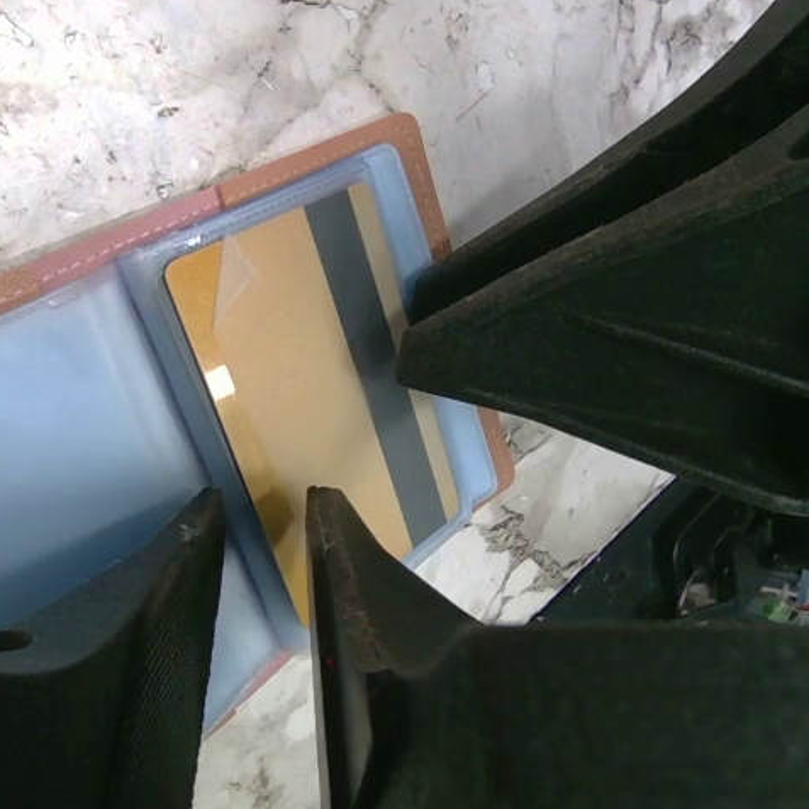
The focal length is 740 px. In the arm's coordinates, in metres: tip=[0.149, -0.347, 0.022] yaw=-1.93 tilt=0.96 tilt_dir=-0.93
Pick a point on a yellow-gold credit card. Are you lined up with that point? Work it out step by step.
Yellow-gold credit card: at (306, 370)
Spot straight below the gripper: (245, 496)
Offset right in the image ≈ 0.016 m
Offset up in the image ≈ 0.025 m
Image right, in the arm's axes = (cos(yaw), sin(yaw)) = (cos(-1.93), sin(-1.93)) = (-0.352, -0.936)
Image up, in the arm's axes = (-sin(yaw), cos(yaw)) = (0.936, -0.352)
Move = offset right · image right + offset up · image up = 0.016 · (-0.352, -0.936) + 0.025 · (0.936, -0.352) = (0.018, -0.024) m
Goal = tip + move = (0.149, -0.347) + (0.018, -0.024) = (0.167, -0.371) m
Distance to move = √(0.018² + (-0.024)²) = 0.030 m
Lined up (within 0.02 m)? 0.030 ≥ 0.02, so no
